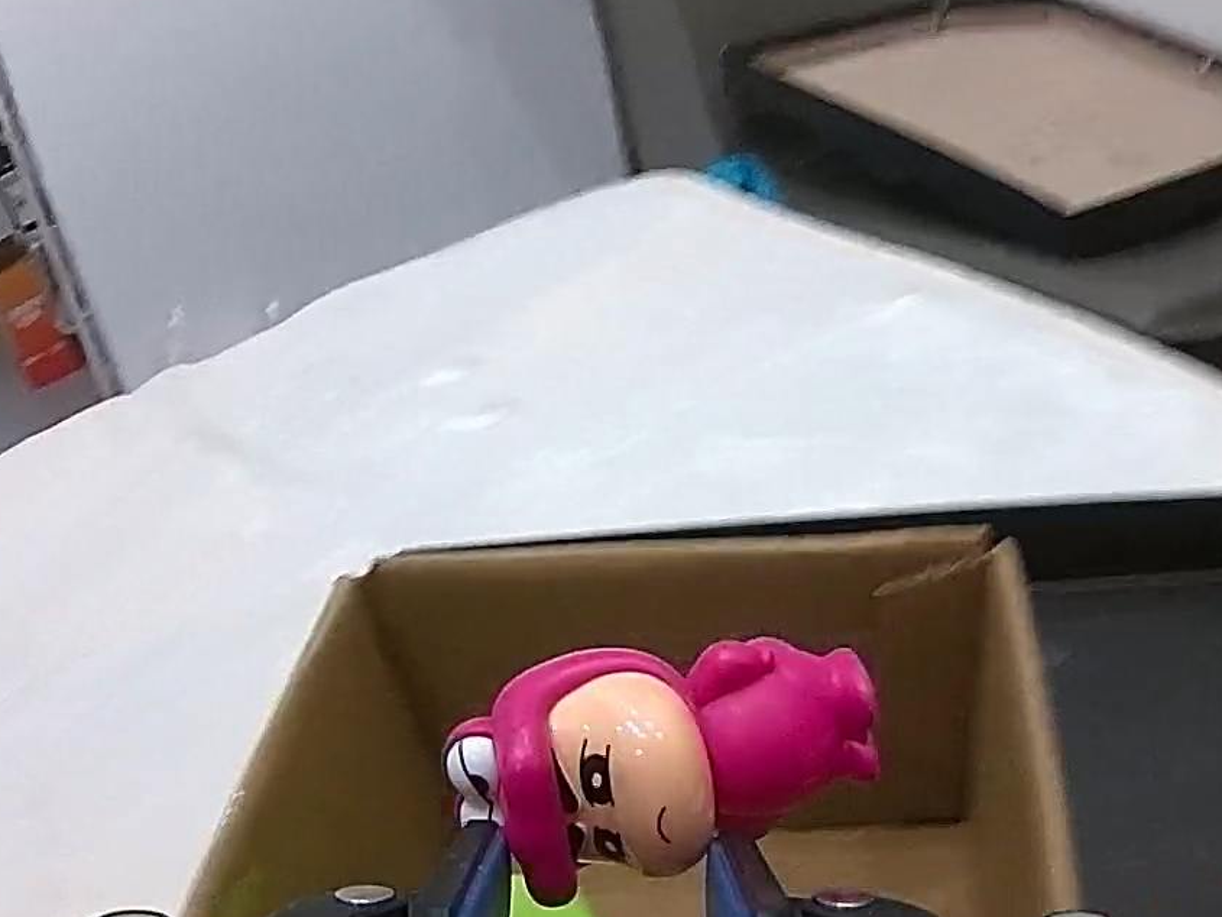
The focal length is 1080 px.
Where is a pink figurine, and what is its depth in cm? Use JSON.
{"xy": [616, 757], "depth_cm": 13.0}
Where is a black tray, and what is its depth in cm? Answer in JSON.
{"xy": [881, 149], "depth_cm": 64.0}
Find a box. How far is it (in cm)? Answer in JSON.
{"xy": [415, 645], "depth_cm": 25.4}
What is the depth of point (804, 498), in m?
0.406
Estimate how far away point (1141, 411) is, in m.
0.400
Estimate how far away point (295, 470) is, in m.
0.503
